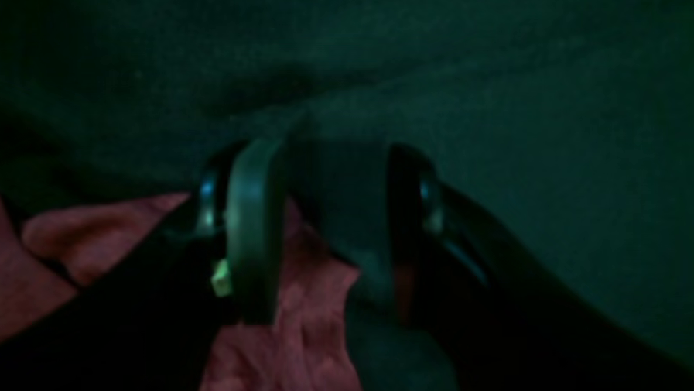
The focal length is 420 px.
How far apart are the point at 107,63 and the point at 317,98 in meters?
0.070

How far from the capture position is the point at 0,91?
130 millimetres

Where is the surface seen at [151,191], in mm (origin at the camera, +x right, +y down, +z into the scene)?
(-66, -1, 140)

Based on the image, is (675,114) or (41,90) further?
(675,114)

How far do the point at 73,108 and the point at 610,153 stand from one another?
20.4cm

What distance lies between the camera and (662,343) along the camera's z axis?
0.664 feet

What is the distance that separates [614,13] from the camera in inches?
6.68

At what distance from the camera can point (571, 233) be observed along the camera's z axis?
0.600 ft

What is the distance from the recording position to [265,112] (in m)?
0.149

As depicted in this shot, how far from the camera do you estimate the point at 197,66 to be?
142 millimetres

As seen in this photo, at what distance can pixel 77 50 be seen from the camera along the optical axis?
133 mm

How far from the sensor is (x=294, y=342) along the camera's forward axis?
0.144m

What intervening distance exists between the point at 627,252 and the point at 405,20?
13.9 cm

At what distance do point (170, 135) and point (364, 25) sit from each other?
0.078 m

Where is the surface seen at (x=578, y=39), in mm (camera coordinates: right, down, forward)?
(89, -60, 169)

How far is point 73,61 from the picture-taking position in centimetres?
13.3

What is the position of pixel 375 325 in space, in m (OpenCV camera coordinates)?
(0.011, 0.050, 0.163)

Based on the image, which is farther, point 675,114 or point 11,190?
point 675,114

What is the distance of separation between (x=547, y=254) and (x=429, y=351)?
0.216ft

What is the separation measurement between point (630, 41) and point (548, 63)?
36mm
